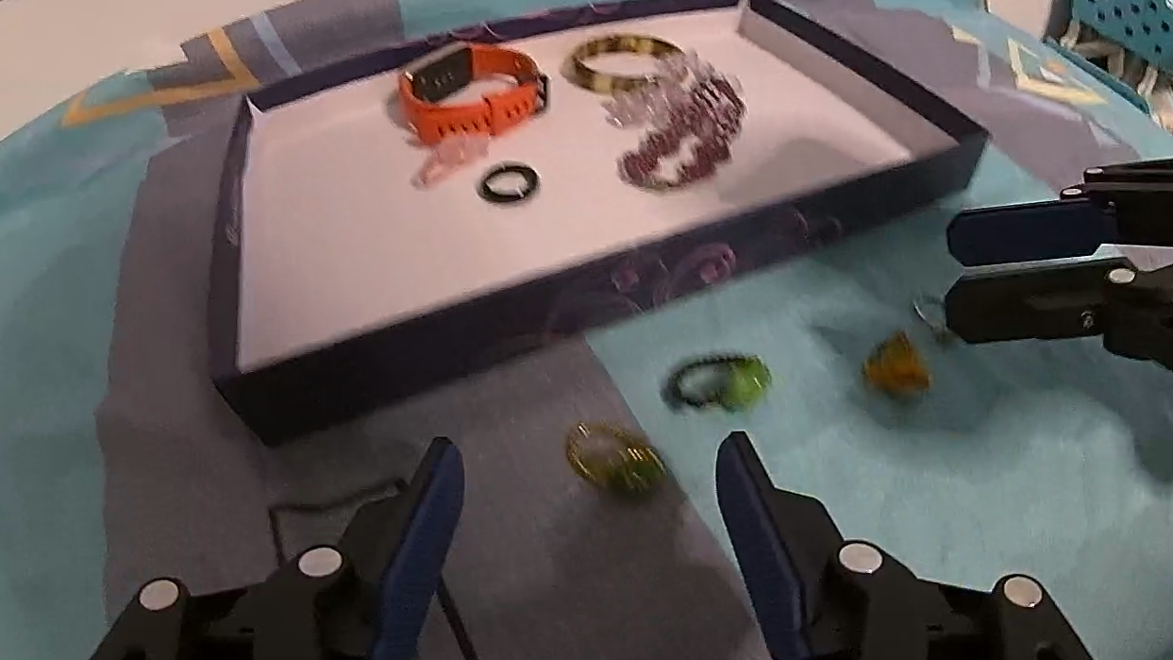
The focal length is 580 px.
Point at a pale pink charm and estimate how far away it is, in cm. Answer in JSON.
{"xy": [460, 148], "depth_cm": 22.8}
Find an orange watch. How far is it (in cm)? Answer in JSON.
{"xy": [439, 76], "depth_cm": 25.9}
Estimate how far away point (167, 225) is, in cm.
21.2
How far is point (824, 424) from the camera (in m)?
0.148
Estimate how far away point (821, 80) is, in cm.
28.6
